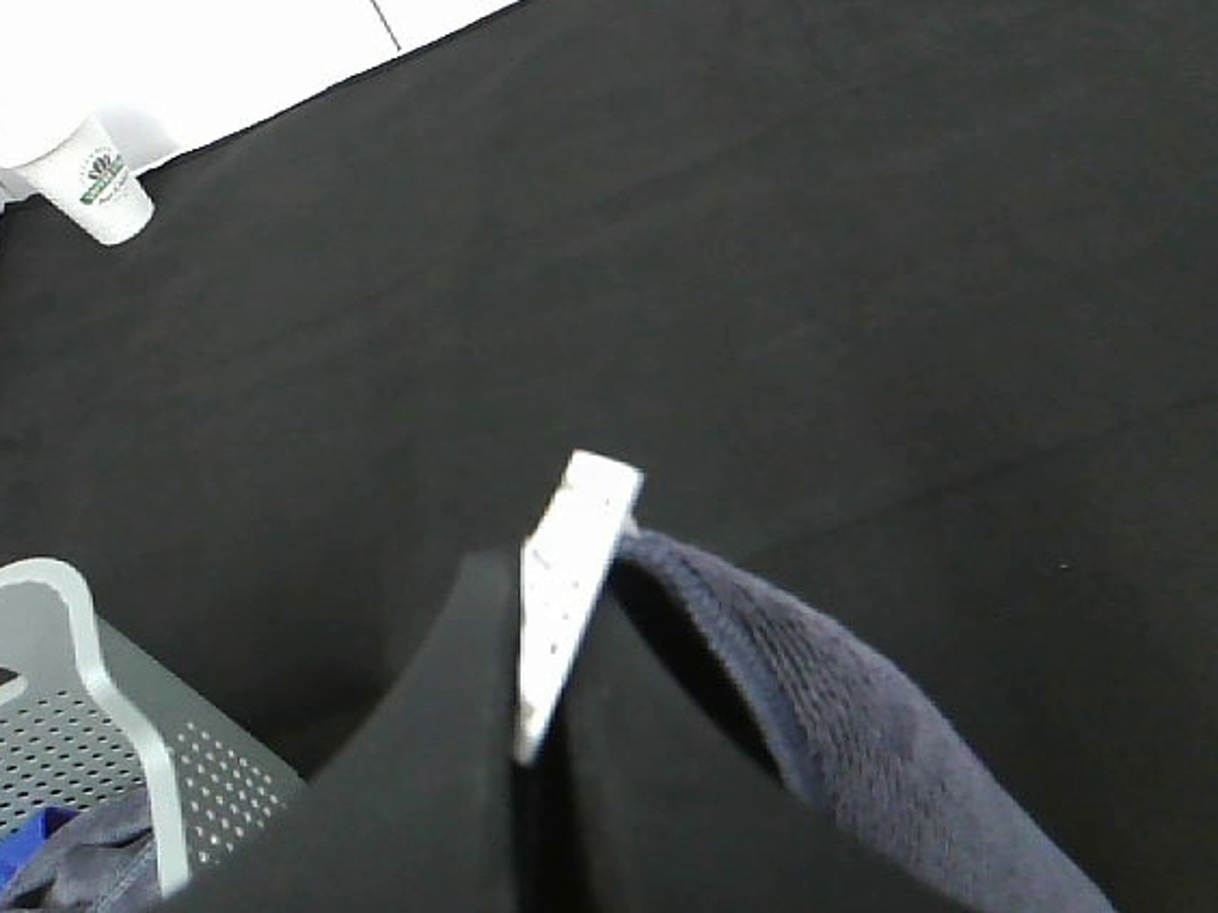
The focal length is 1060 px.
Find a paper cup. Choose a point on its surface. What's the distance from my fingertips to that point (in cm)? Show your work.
Where the fingertips would meet: at (521, 627), depth ≈ 12.1 cm
Paper cup: at (63, 156), depth ≈ 86.2 cm
Ahead = object depth - fingertip depth = 86.2 - 12.1 = 74.1 cm
Right of the fingertips ≈ -36.8 cm
Down from the fingertips ≈ -18.5 cm
Distance = √(ahead² + right² + down²) = √(74.1² + (-36.8)² + (-18.5)²) = 84.8 cm
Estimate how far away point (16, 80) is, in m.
0.943
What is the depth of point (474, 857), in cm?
6.4
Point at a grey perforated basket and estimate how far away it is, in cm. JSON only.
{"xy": [87, 724], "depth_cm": 49.5}
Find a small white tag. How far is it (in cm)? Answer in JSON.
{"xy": [566, 555], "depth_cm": 10.3}
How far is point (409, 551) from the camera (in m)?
0.601
